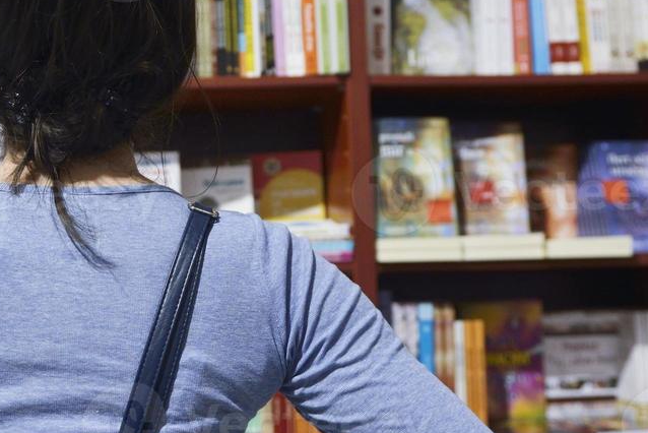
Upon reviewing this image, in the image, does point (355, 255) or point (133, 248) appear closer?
point (133, 248)

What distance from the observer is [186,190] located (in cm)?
199

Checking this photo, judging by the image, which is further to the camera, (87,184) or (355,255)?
(355,255)

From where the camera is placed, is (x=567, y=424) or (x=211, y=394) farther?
(x=567, y=424)

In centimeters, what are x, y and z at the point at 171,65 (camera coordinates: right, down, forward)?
(-13, -13, 73)

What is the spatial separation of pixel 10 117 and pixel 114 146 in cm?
9

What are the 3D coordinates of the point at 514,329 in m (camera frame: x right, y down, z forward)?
(0.44, 0.27, 2.12)

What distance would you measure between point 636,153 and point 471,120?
398mm

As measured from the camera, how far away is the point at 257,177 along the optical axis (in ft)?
6.69

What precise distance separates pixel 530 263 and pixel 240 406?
153 centimetres

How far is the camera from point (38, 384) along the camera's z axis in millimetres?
643

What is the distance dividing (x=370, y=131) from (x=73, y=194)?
4.19 feet

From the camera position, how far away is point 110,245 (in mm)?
668

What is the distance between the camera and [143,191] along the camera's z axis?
71cm

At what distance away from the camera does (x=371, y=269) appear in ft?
6.18

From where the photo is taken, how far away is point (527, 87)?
208 centimetres

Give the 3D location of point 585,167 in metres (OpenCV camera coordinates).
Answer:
(0.62, -0.12, 2.23)

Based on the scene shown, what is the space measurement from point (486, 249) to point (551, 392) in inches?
17.3

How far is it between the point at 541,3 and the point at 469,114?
1.24 ft

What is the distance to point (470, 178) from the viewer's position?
83.1 inches

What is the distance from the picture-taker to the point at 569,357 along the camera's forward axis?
2194mm
